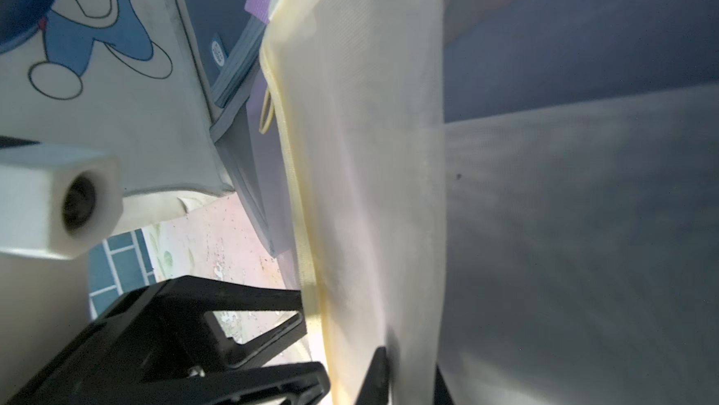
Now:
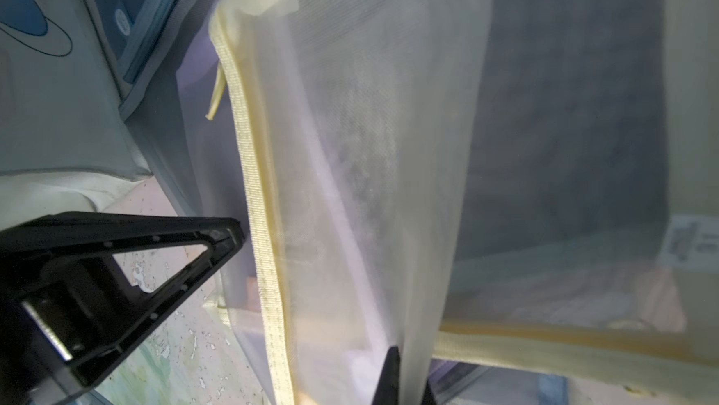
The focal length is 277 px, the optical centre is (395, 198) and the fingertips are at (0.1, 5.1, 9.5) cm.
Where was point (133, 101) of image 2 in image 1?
[223, 125]
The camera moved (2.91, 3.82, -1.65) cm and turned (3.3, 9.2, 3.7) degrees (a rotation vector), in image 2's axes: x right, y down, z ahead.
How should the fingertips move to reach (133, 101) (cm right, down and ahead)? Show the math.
Same point in image 1: (223, 125)
Lens distortion: small
With the camera's turn undone = (223, 125) rotated by (-3.3, -9.2, -3.7) degrees = (152, 148)
Parallax in y = 148 - 101 = 47 px
Pixels from centre = 148 - 198 = -50 px
Depth = (focal length * move down - pixels from centre * move ahead) / parallax = (277 * 3.82 - (-50) * (-1.65)) / 47 = (1058.14 - 82.5) / 47 = 975.64 / 47 = 20.8 cm
Right of the camera ~ -19.7 cm
Down from the camera ~ -6.8 cm
From the fingertips = (right, down, depth) - fingertips = (-19.7, -6.8, 20.8) - (0.1, 5.1, 9.5) = (-19.8, -11.9, 11.3) cm
Between the fingers? no
